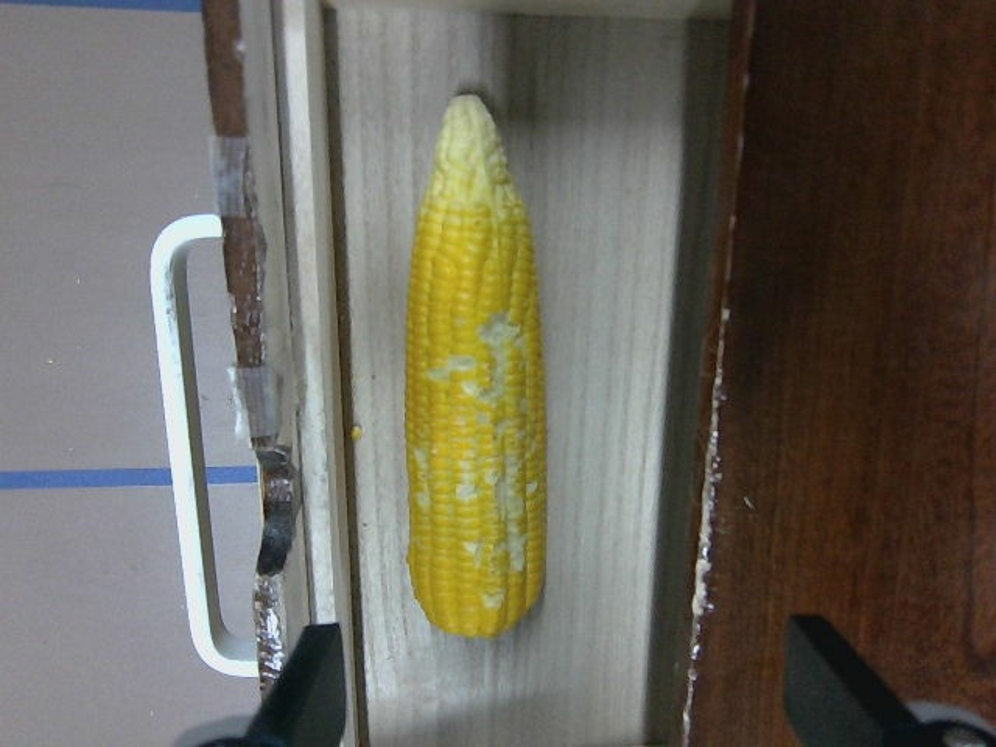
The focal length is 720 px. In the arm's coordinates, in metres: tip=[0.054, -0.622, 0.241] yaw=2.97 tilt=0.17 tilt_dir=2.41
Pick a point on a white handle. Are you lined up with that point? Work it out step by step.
White handle: pixel (189, 486)
Going straight down, the gripper lands at: (504, 498)
Offset right in the picture: about -0.107 m
Offset up in the picture: about 0.004 m
Picture right, in the arm's axes = (cos(yaw), sin(yaw)) = (cos(2.97), sin(2.97)) = (-0.985, 0.171)
Picture up, in the arm's axes = (-sin(yaw), cos(yaw)) = (-0.171, -0.985)
Move = offset right * picture right + offset up * picture up = -0.107 * (-0.985, 0.171) + 0.004 * (-0.171, -0.985) = (0.105, -0.022) m
Target = tip + move = (0.054, -0.622) + (0.105, -0.022) = (0.159, -0.644) m
Distance to move = sqrt(0.105^2 + (-0.022)^2) = 0.107 m
Lined up (within 0.02 m)? 0.107 >= 0.02, so no
